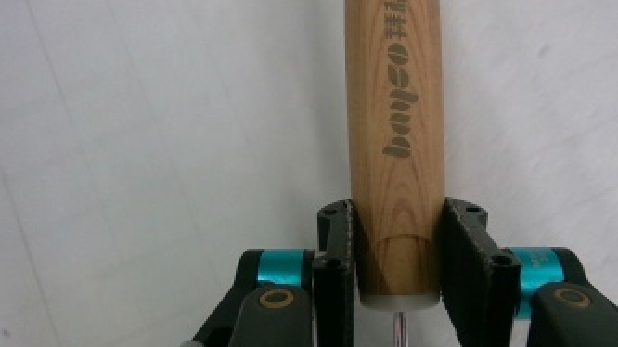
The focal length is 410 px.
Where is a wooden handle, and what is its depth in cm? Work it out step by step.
Position in the image: (392, 23)
Edges: (350, 153), (443, 151)
Apparent span = sqrt((443 - 350)^2 + (153 - 151)^2) = 93 px
True span ≈ 2.2 cm
Depth = focal length * true span / apparent span = 410 * 2.2 / 93 = 9.7 cm
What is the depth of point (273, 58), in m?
0.129
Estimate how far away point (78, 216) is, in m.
0.120
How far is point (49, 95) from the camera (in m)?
0.126
